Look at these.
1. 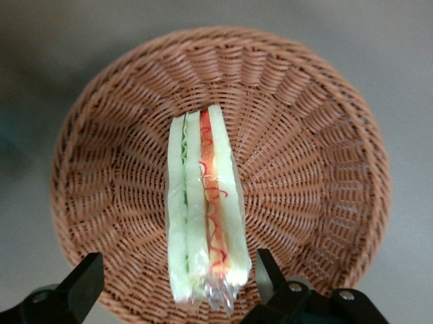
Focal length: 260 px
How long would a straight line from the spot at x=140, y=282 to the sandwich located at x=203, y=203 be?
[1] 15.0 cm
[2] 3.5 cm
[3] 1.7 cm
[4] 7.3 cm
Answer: [1]
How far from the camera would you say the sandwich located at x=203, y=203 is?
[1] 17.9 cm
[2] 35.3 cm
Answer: [1]
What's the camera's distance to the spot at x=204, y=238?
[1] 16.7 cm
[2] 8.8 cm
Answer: [1]
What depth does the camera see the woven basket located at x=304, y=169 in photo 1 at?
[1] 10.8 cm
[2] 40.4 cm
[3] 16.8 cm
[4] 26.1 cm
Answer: [4]
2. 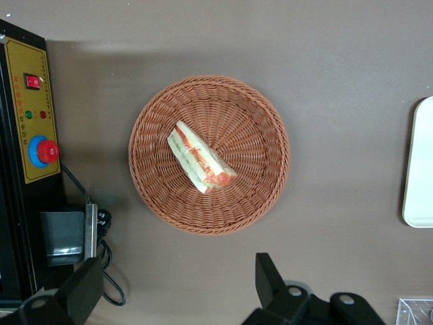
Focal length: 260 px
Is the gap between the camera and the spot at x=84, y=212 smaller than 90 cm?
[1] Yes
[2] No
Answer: [1]
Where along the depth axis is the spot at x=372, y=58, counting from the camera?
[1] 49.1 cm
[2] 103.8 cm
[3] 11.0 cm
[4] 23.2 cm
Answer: [1]
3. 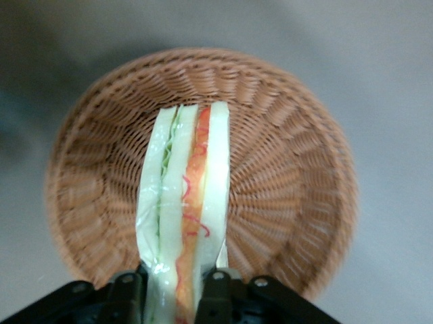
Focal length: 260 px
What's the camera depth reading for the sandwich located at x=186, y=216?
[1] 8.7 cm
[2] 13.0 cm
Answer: [2]
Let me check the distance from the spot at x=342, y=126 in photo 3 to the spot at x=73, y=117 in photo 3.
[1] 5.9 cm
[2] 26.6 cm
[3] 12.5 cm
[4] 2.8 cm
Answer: [2]
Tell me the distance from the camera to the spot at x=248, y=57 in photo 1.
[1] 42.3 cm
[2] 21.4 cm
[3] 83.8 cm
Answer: [2]
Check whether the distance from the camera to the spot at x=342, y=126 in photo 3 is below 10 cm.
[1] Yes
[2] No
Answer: [2]
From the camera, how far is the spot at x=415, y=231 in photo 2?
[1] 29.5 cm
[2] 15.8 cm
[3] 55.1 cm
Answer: [3]
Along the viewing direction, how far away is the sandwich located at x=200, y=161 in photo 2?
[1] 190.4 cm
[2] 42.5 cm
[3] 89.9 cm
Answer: [2]
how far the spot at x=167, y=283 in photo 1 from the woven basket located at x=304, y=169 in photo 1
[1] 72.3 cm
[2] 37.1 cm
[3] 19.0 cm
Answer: [3]
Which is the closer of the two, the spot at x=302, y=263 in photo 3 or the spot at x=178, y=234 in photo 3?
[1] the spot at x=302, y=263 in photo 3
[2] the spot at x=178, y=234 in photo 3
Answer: [2]
